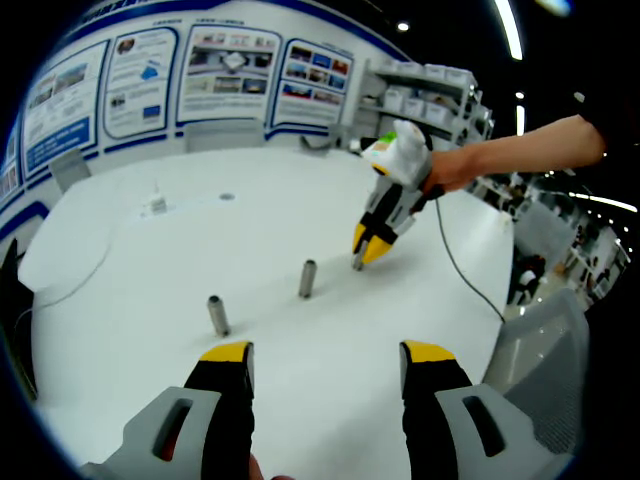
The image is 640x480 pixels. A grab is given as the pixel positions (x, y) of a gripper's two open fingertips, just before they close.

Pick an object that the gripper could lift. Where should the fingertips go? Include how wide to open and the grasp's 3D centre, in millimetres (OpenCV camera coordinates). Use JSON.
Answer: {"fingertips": [[203, 323], [236, 314]], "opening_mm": 37, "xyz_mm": [-104, 75, 186]}

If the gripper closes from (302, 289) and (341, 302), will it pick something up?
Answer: No

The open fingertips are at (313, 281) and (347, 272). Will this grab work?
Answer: No

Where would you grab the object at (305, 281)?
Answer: [[299, 274], [314, 288]]

